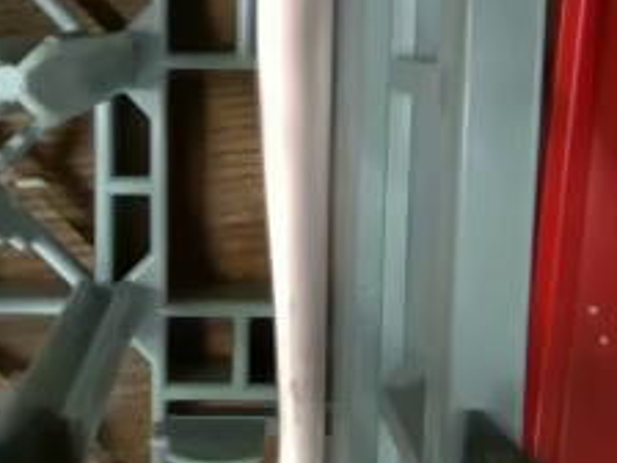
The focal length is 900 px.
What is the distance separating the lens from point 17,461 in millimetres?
80

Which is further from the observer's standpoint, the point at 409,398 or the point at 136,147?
the point at 136,147

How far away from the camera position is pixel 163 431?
0.644 ft

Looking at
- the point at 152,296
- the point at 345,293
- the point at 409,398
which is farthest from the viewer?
the point at 152,296

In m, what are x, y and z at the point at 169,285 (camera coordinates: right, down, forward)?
(-0.031, 0.012, 0.199)

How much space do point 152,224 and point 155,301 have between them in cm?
1.7

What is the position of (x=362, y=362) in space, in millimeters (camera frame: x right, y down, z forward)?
(9, 23, 161)

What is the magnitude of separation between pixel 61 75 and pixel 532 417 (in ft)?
0.479

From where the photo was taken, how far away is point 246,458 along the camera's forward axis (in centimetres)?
19.3

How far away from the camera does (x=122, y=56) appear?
6.02 inches

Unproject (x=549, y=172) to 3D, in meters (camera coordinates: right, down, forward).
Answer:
(0.053, -0.013, 0.200)

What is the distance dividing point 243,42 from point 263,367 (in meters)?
0.071

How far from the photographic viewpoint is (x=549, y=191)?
20.2 cm

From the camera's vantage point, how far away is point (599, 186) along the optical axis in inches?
8.15

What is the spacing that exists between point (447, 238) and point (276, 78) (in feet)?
0.219

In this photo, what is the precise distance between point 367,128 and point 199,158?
0.063 meters

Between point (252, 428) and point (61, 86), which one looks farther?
point (252, 428)

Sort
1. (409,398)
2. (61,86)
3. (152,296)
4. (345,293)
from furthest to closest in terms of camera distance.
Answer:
(152,296)
(345,293)
(409,398)
(61,86)

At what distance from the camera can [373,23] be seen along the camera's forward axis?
0.139 m

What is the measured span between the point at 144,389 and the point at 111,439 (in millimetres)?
15

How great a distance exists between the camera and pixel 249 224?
0.204 metres

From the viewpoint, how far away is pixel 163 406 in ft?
0.645
